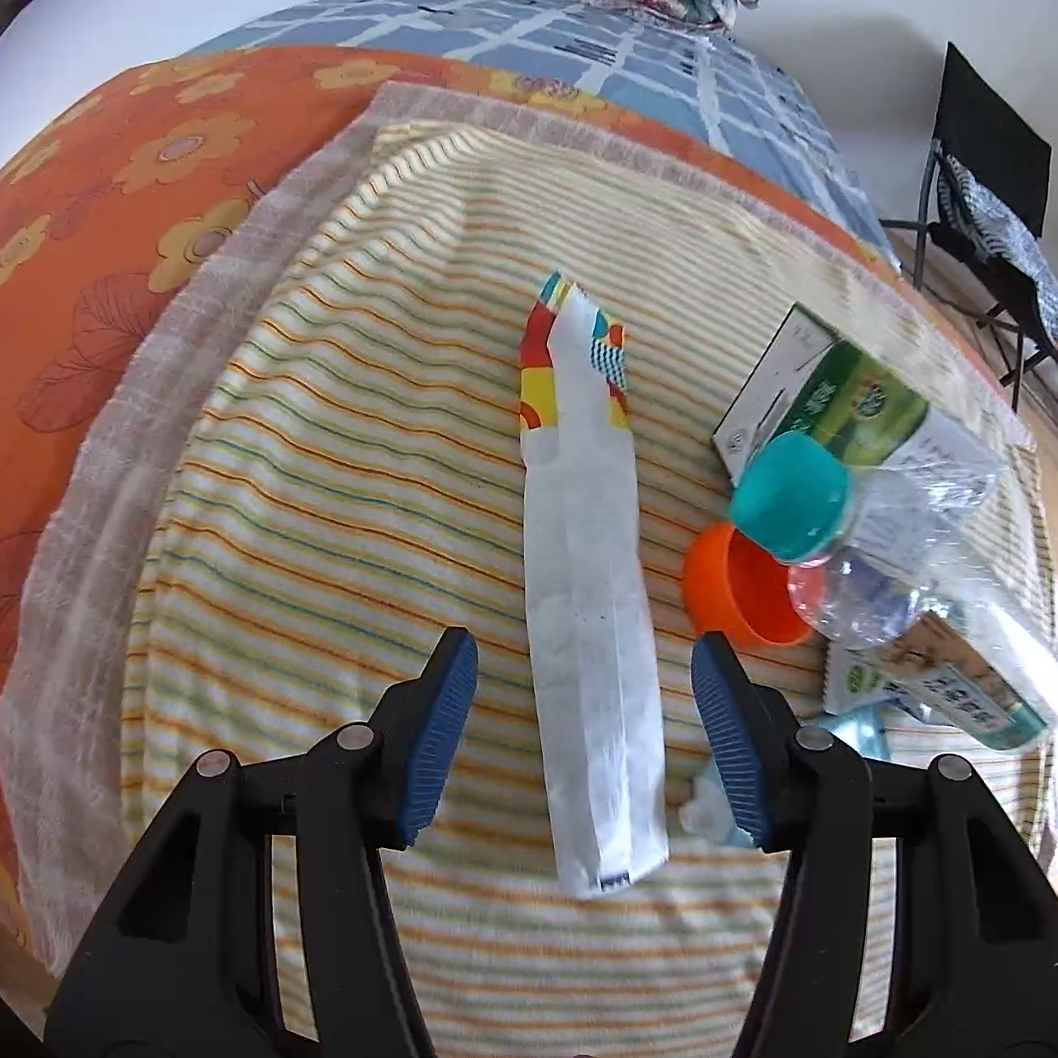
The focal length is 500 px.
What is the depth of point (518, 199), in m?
0.21
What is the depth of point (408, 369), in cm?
15.7
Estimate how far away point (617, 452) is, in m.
0.16
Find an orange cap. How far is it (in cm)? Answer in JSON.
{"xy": [734, 585], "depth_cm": 14.7}
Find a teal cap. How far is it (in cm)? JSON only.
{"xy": [793, 494], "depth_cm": 11.6}
